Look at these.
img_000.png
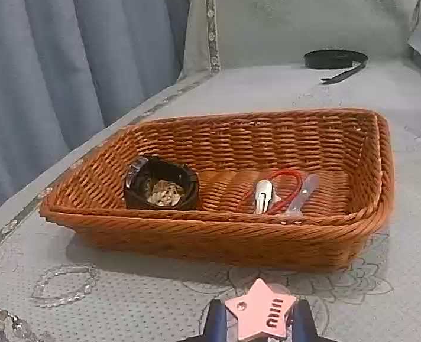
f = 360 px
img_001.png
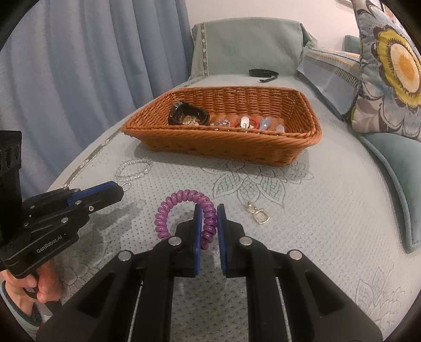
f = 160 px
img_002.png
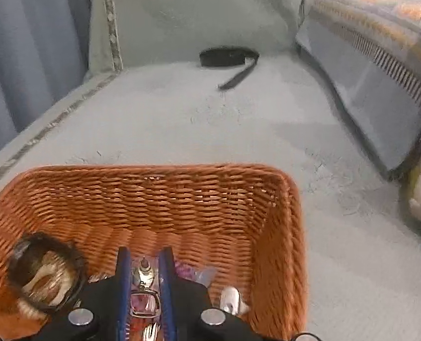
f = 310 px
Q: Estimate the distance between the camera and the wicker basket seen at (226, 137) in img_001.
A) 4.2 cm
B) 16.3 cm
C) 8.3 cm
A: B) 16.3 cm
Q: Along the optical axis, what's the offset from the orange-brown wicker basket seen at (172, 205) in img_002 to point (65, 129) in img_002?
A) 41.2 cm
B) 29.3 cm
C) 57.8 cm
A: B) 29.3 cm
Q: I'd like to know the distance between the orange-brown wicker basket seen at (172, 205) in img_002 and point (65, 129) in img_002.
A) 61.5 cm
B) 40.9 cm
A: B) 40.9 cm
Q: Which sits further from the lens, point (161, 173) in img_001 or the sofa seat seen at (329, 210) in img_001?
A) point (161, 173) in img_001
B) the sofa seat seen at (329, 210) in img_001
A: A) point (161, 173) in img_001
